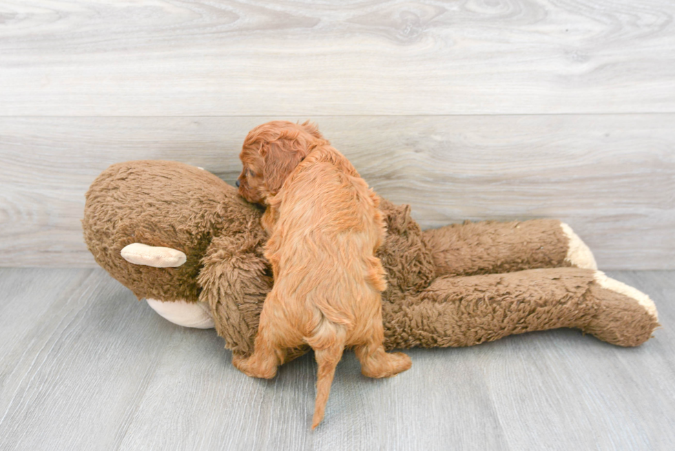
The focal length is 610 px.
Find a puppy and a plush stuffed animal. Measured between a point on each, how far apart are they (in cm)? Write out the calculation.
Puppy: at (315, 255), depth: about 69.8 cm
Plush stuffed animal: at (425, 268), depth: about 85.7 cm
Offset across the image: about 14.9 cm
Depth offset = 85.7 - 69.8 = 15.9 cm
Distance = sqrt(offset across the image^2 + depth offset^2) = sqrt(14.9^2 + 15.9^2) = 21.8 cm
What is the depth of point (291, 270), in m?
0.705
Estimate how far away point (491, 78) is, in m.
0.877
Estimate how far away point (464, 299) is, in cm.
82.2
